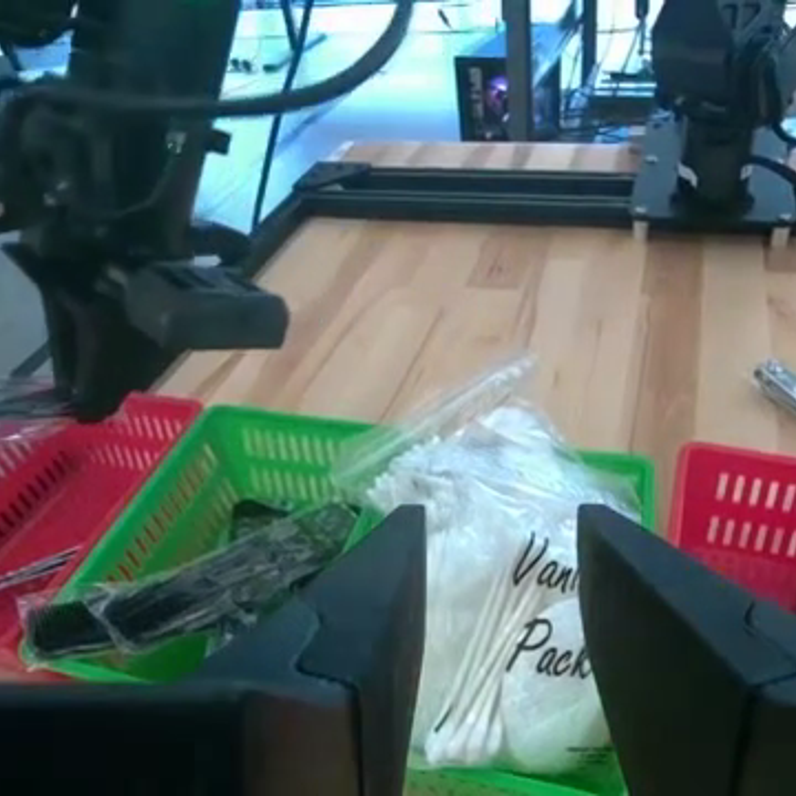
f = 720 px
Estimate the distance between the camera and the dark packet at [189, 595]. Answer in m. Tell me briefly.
0.302 m, roughly.
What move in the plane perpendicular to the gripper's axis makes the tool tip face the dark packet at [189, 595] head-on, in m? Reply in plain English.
0.120 m to the left and 0.124 m down, then it's aligned.
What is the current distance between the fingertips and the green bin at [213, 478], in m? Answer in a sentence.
It's 0.300 m.
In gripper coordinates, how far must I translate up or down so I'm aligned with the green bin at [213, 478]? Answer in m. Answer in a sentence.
The gripper's vertical error to the green bin at [213, 478], expressed in its own frame, is 0.110 m down.
